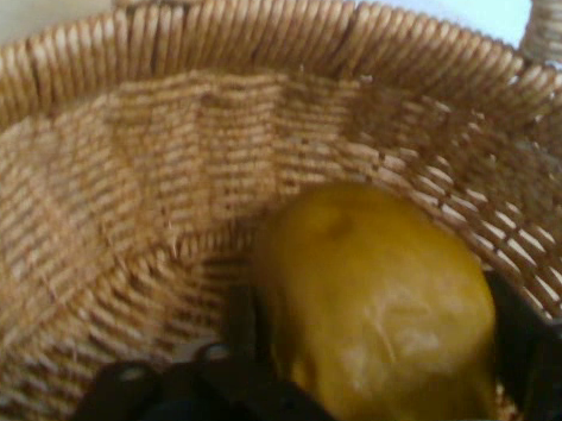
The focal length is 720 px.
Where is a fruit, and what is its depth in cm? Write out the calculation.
Pixel: (372, 299)
Edge pixels: (230, 308), (492, 299)
Size in the image = √((492 - 230)² + (308 - 299)²) = 262 px
Actual size ≈ 5.8 cm
Depth = focal length × actual size / size in the image = 720 × 5.8 / 262 = 15.9 cm
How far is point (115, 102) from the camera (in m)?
0.19
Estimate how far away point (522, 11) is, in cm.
26.6
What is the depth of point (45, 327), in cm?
20.5
